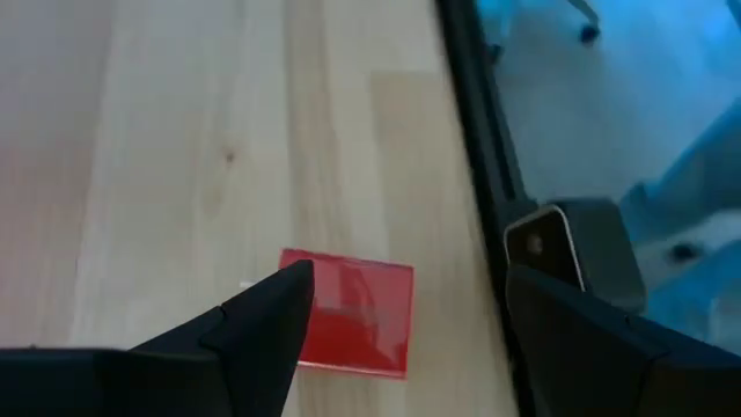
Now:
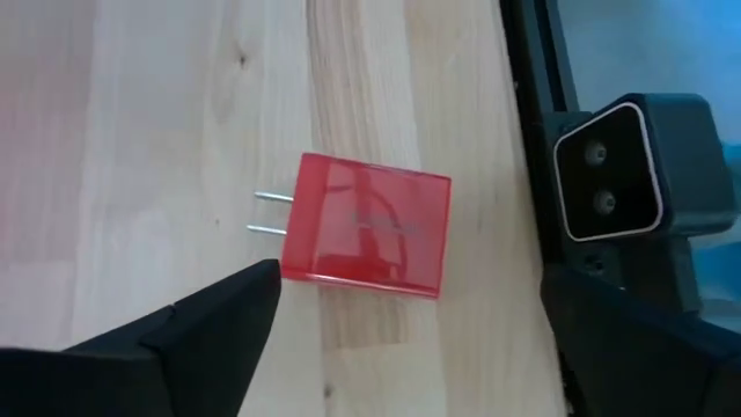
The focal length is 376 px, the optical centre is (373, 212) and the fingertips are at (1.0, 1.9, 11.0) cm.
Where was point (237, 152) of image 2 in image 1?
[224, 243]
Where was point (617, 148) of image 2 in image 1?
[551, 243]
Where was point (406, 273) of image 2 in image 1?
[378, 357]
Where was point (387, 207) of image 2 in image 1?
[359, 296]
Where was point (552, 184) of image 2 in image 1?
[505, 264]
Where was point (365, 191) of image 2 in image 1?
[339, 282]
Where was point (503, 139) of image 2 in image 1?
[461, 221]
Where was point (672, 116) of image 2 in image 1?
[589, 220]
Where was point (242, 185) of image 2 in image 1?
[228, 275]
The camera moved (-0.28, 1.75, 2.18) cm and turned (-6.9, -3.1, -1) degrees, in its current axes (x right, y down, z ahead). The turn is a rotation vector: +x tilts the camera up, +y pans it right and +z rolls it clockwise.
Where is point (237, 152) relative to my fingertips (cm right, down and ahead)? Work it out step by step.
Match in image 1: (224, 243)
Lens distortion: small
With the camera's turn undone = (224, 243) rotated by (6.9, 3.1, 1) degrees = (247, 195)
Parallax in y = 195 − 152 = 43 px
Pixels from centre = 195 − 212 = -17 px
Depth = (focal length × move down − pixels from centre × move ahead) ÷ parallax = (376 × 1.75 − (-17) × 2.18) ÷ 43 = (658 − (-37.06)) ÷ 43 = 695.06 ÷ 43 = 16.2 cm
Right of the camera = (x − centre x) × depth ÷ focal length = (237 − 373) × 16.2 ÷ 376 = -5.9 cm
Down from the camera = (y − centre y) × depth ÷ focal length = (152 − 212) × 16.2 ÷ 376 = -2.6 cm
From the fingertips = (right, down, depth) − fingertips = (-5.9, -2.6, 16.2) − (1.0, 1.9, 11.0) = (-6.9, -4.5, 5.2) cm
If I closed now, would that point be between the fingertips? no
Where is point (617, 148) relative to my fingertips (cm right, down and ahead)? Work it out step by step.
Match in image 1: (551, 243)
Lens distortion: small
With the camera's turn undone = (551, 243) rotated by (6.9, 3.1, 1) degrees = (576, 201)
Parallax in y = 201 − 148 = 53 px
Pixels from centre = 201 − 212 = -11 px
Depth = (focal length × move down − pixels from centre × move ahead) ÷ parallax = (376 × 1.75 − (-11) × 2.18) ÷ 53 = (658 − (-23.98)) ÷ 53 = 681.98 ÷ 53 = 12.9 cm
Right of the camera = (x − centre x) × depth ÷ focal length = (617 − 373) × 12.9 ÷ 376 = 8.4 cm
Down from the camera = (y − centre y) × depth ÷ focal length = (148 − 212) × 12.9 ÷ 376 = -2.2 cm
From the fingertips = (right, down, depth) − fingertips = (8.4, -2.2, 12.9) − (1.0, 1.9, 11.0) = (7.4, -4.1, 1.9) cm
If I closed now, would that point be between the fingertips? no
